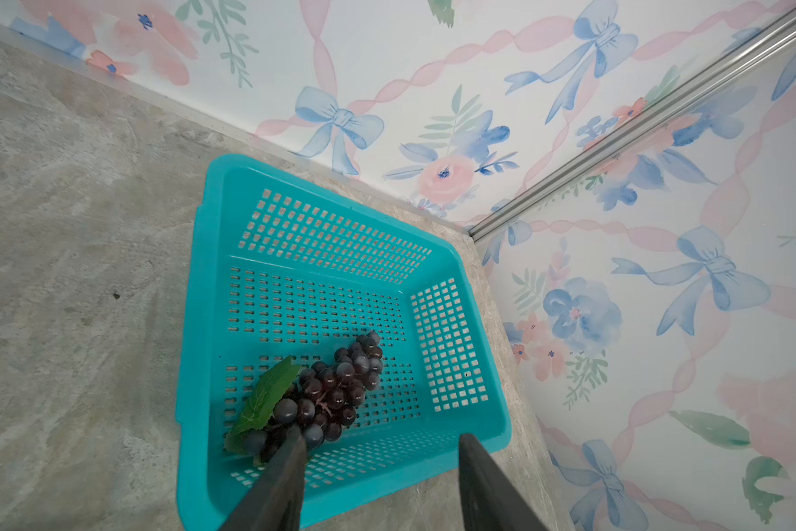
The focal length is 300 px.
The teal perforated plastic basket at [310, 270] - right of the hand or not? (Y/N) N.
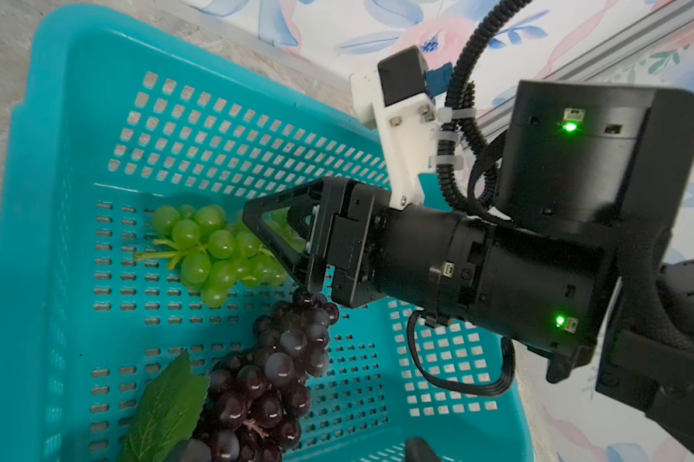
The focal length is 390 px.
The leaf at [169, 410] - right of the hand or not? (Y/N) N.
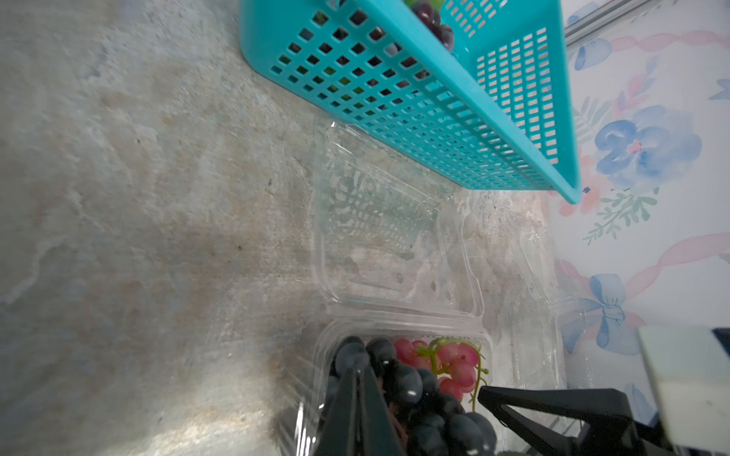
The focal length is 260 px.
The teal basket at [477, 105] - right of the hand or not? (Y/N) Y.
